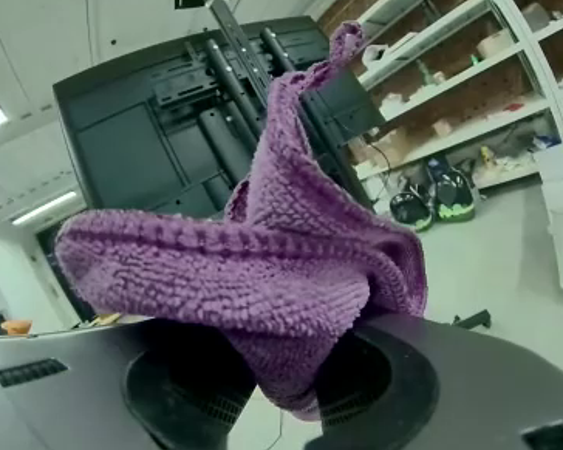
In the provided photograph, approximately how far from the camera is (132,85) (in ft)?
2.037

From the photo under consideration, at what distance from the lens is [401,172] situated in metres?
2.149

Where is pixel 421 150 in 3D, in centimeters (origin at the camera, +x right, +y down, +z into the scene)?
(124.9, -62.1, 181.4)

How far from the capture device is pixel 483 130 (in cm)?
132.5

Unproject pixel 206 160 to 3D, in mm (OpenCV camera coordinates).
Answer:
(-234, -195, 687)

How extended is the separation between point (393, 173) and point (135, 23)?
9.686 ft

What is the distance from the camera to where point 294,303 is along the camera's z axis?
0.070 metres

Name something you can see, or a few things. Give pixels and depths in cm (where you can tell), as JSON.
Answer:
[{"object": "TV", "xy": [169, 139], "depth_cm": 65.4}, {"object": "cloth", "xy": [260, 262]}]

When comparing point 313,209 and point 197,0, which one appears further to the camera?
point 197,0

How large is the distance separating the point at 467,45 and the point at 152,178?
2.650 meters

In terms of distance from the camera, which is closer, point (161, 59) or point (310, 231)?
point (310, 231)

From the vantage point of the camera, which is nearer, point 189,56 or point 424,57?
point 189,56

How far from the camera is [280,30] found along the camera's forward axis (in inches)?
32.58

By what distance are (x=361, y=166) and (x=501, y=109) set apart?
1533 millimetres

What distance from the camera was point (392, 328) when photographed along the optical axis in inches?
3.19

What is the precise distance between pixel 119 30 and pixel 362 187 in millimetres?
2456

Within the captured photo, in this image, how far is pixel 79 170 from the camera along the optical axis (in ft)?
1.873

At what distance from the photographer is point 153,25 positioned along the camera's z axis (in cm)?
158.1
